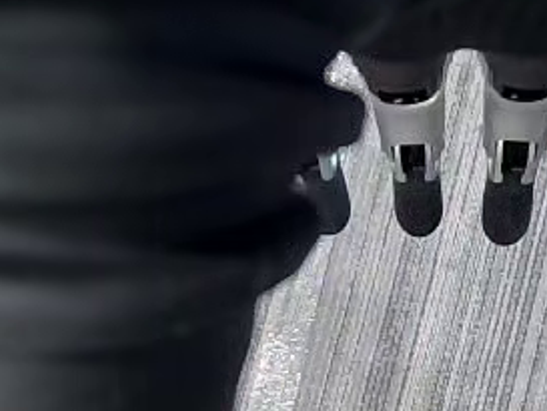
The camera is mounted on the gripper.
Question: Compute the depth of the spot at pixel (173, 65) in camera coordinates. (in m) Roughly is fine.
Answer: About 0.06m from the camera.

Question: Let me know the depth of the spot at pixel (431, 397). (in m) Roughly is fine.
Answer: 0.54m, roughly.

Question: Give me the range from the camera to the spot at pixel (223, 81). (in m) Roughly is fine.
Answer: I'd estimate 0.06m.

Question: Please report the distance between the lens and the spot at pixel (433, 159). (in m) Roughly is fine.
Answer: That's 0.17m.

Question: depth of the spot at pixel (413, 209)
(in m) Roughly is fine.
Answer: Close to 0.18m.

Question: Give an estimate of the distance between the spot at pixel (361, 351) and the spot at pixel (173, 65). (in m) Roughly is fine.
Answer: Just about 0.56m.

